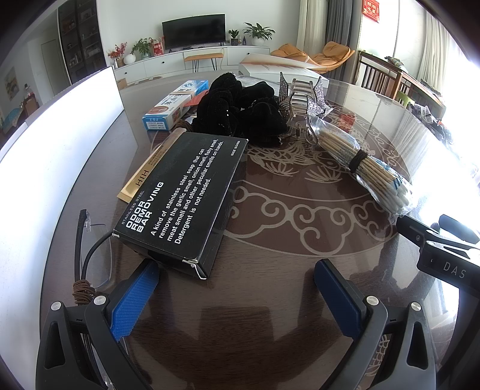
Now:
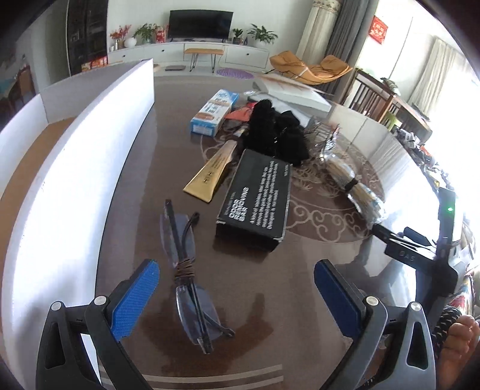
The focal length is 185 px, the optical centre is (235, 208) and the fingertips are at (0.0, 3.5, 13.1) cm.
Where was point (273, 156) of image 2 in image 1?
[229, 135]
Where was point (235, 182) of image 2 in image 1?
[150, 177]
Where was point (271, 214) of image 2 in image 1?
[187, 218]
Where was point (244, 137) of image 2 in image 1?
[195, 121]
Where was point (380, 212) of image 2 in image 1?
[407, 197]
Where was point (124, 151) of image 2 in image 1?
[79, 162]
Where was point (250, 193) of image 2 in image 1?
[164, 189]
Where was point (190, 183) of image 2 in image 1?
[125, 188]
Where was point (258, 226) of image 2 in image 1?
[161, 240]
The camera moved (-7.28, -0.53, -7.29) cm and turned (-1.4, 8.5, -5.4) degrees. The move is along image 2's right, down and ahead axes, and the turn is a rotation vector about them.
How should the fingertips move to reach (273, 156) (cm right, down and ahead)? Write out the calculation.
Same point in image 1: (229, 135)
Lens distortion: small
With the camera's turn undone = (229, 135) rotated by (1.4, -8.5, 5.4) degrees = (208, 127)
Disparity in x = 208 − 273 = -65 px
Pixels from centre = 208 − 235 = -27 px
Depth = (focal length × move right − pixels from centre × move ahead) / disparity = (185 × (-7.28) − (-27) × (-7.29)) / (-65) = (-1346.8 − 196.83) / (-65) = -1543.63 / (-65) = 23.7 cm
Right of the camera ≈ 5.1 cm
Down from the camera ≈ -7.0 cm
Offset = (right, down, depth) − fingertips = (5.1, -7.0, 23.7) − (0.0, 3.5, 13.1) = (5.1, -10.5, 10.6) cm
Would the fingertips close on that exact spot? no
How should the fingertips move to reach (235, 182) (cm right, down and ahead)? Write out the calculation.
Same point in image 1: (150, 177)
Lens distortion: small
With the camera's turn undone = (150, 177) rotated by (1.4, -8.5, 5.4) degrees = (117, 160)
Disparity in x = 117 − 235 = -118 px
Pixels from centre = 117 − 235 = -118 px
Depth = (focal length × move right − pixels from centre × move ahead) / disparity = (185 × (-7.28) − (-118) × (-7.29)) / (-118) = (-1346.8 − 860.22) / (-118) = -2207.02 / (-118) = 18.7 cm
Right of the camera = (x − centre x) × depth / focal length = (235 − 235) × 18.7 / 185 = 0.0 cm
Down from the camera = (y − centre y) × depth / focal length = (182 − 208) × 18.7 / 185 = -2.6 cm
Offset = (right, down, depth) − fingertips = (0.0, -2.6, 18.7) − (0.0, 3.5, 13.1) = (0.0, -6.1, 5.6) cm
Would the fingertips close on that exact spot? no
